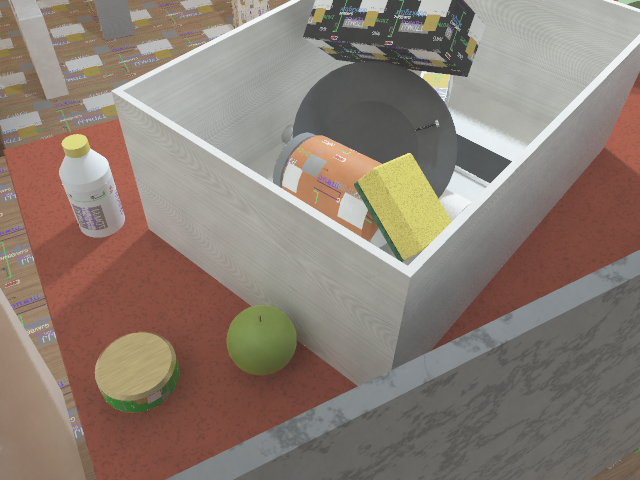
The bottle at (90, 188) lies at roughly 749 millimeters from the camera.
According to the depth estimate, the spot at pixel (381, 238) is 649 millimeters from the camera.
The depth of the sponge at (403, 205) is 558 millimeters.
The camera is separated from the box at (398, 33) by 699 millimeters.
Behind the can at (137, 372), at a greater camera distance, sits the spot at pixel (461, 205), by 120 millimeters.
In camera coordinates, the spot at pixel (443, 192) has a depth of 771 millimeters.
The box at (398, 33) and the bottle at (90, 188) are 420 millimeters apart.
